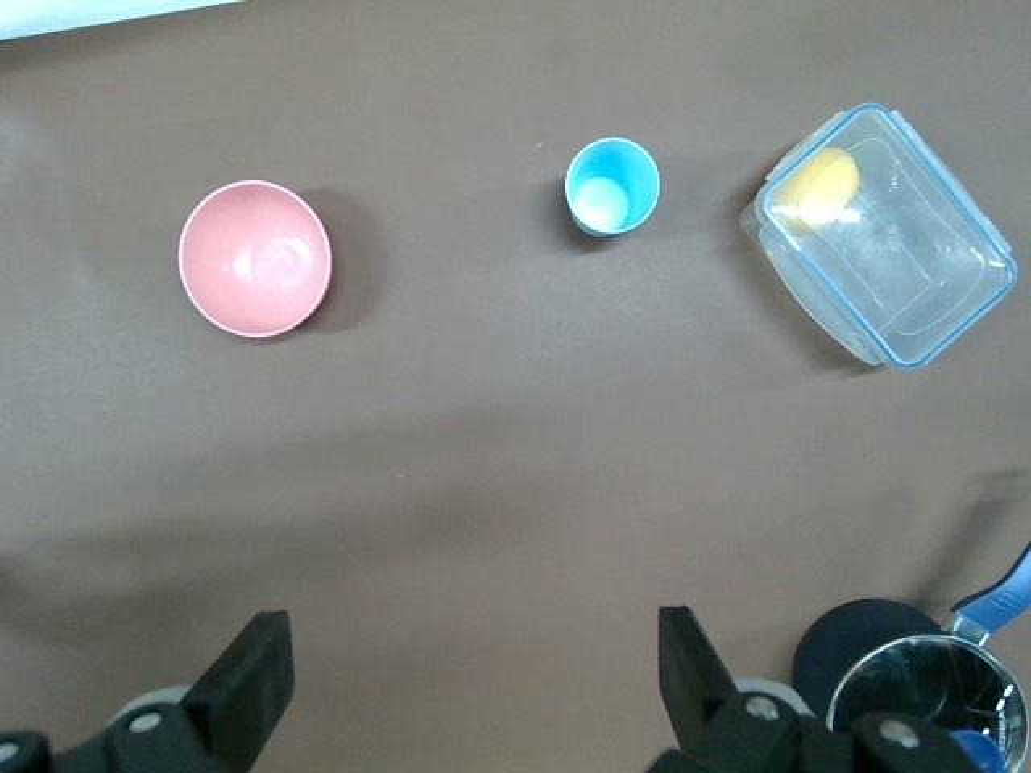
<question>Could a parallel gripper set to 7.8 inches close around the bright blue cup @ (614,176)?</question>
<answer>Yes</answer>
